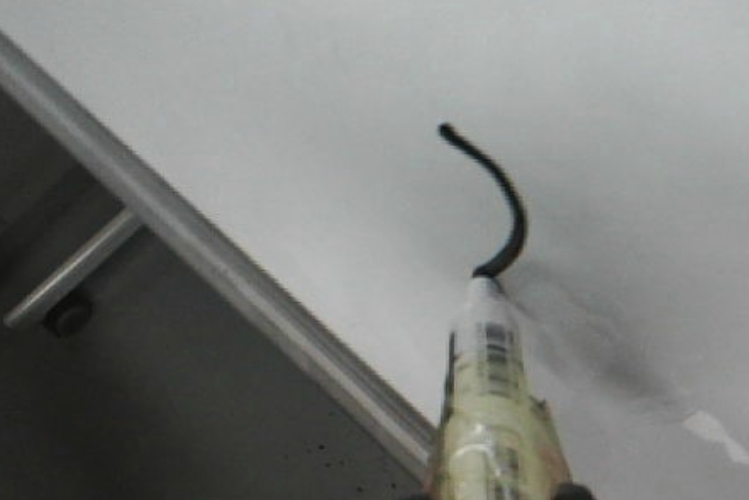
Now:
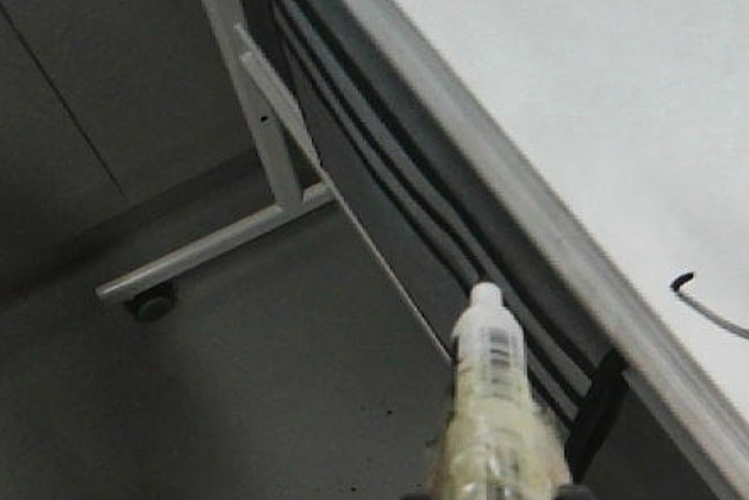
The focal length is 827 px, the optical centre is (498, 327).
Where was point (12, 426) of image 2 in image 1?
out of view
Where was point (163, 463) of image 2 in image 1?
[129, 471]
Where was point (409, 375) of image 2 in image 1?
hidden
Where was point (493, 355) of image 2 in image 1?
moved
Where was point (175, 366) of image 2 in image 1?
[112, 372]
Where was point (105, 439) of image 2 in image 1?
[67, 463]
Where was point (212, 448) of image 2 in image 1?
[173, 443]
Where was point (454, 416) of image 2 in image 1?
moved
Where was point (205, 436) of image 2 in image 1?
[163, 433]
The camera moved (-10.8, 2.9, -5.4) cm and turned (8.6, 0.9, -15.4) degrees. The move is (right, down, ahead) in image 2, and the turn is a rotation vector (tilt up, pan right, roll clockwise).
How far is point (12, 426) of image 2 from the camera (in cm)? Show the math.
In image 1: out of view, so can't triangulate
Estimated depth ~ 111.1 cm
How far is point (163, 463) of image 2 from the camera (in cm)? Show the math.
In image 1: (129, 471)
Lens distortion: small
With the camera's turn undone = (129, 471) rotated by (-8.6, -0.9, 15.4) degrees = (60, 492)
Parallax in x = 60 - 163 = -103 px
Pixels from centre = 60 - 498 = -438 px
Depth = (focal length * move right - pixels from centre * move ahead) / parallax = (827 * (-10.8) - (-438) * (-5.4)) / (-103) = (-8931.6 - 2365.2) / (-103) = -11296.8 / (-103) = 109.7 cm
